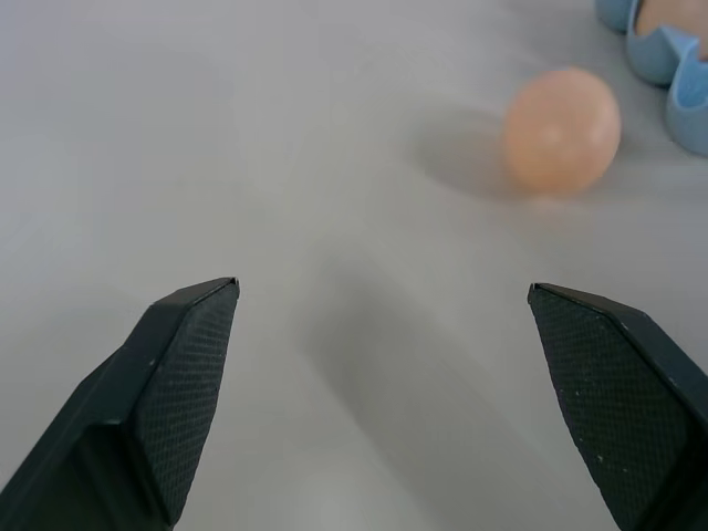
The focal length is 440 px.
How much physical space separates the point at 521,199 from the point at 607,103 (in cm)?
4.2

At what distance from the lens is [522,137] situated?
0.502 ft

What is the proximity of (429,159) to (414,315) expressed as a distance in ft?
0.223

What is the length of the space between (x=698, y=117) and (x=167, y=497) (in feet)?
0.702

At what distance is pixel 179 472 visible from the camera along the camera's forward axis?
6.9 cm

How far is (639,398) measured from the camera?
0.065 meters

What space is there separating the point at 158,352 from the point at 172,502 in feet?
0.078

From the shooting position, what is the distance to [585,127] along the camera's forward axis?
0.472 feet

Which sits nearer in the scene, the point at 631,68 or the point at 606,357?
the point at 606,357

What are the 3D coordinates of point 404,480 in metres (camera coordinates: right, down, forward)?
(0.013, 0.053, 0.107)

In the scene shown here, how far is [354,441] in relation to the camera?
0.372 ft

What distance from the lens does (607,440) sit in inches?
2.81

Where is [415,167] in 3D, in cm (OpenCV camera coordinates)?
(2.4, -3.8, 16.6)

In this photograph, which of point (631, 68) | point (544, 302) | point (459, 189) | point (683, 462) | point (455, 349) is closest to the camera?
point (683, 462)

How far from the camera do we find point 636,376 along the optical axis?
0.065 m

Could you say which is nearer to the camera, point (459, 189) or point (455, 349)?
point (455, 349)

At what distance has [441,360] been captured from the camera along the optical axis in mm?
123

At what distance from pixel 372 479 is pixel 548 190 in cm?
11.4

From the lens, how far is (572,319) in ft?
0.274

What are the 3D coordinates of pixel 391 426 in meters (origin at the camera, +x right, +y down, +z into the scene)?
(0.010, 0.042, 0.115)

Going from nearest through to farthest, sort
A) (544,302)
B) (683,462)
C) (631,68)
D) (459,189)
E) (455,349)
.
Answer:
(683,462)
(544,302)
(455,349)
(459,189)
(631,68)

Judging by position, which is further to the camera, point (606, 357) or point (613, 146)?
point (613, 146)
